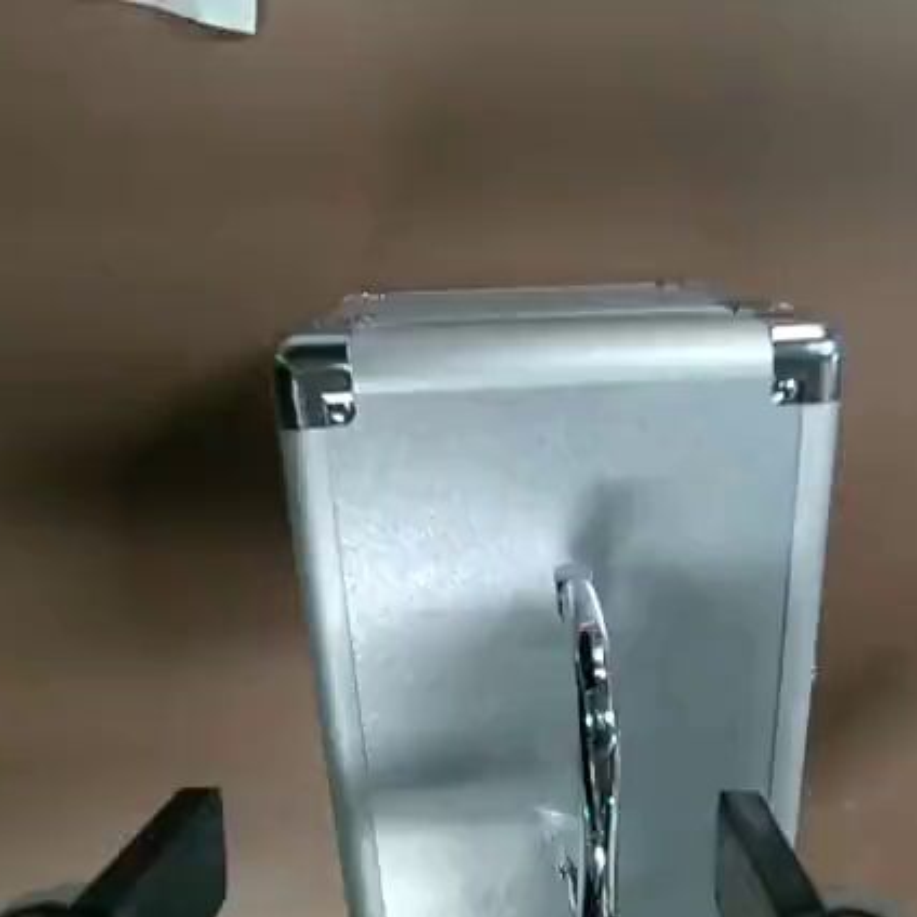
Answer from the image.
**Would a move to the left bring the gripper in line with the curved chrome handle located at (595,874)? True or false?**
False.

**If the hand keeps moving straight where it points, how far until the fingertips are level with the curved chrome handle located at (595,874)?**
0.073 metres.

